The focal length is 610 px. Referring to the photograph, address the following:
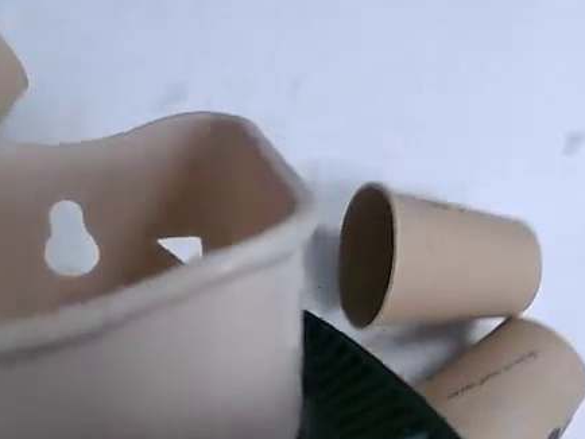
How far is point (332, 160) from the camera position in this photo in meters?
0.36

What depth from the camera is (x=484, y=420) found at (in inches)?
10.39

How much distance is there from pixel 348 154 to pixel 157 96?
0.12 m

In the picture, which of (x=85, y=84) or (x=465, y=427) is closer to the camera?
(x=465, y=427)

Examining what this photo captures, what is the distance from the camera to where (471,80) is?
39.0cm

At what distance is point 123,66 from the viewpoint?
1.180ft

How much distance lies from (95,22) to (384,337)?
25.1 centimetres

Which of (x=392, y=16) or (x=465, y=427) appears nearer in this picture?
(x=465, y=427)

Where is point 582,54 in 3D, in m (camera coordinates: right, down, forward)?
(0.192, -0.109, 0.406)

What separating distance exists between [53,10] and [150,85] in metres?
0.07

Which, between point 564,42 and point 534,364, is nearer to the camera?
point 534,364

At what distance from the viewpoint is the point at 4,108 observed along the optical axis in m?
0.32

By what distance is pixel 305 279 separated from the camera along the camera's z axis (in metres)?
0.34

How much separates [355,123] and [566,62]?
0.499 feet

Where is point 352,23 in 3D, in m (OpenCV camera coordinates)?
(0.038, -0.125, 0.389)

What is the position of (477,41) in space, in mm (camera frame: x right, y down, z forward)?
(120, -116, 398)

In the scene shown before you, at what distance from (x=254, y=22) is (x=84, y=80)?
10.9 cm

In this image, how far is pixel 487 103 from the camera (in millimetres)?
387

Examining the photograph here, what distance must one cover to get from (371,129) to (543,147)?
111mm

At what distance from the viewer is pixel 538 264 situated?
302 millimetres

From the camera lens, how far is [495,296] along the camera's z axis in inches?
11.61
